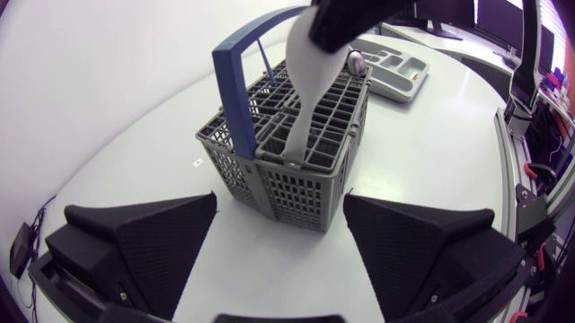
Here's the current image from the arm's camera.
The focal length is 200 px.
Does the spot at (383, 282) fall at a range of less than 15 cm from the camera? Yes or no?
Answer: yes
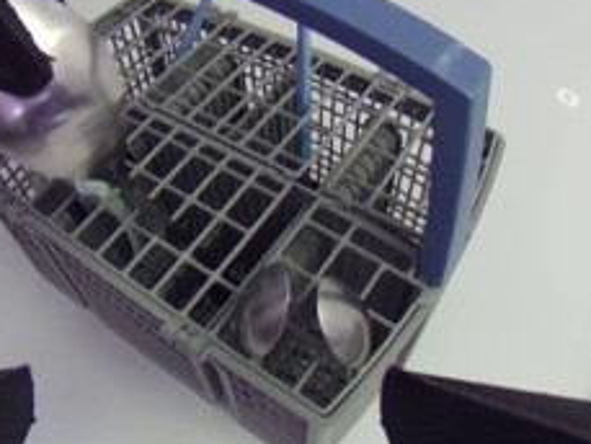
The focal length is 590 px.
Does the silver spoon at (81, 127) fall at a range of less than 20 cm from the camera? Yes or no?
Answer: yes
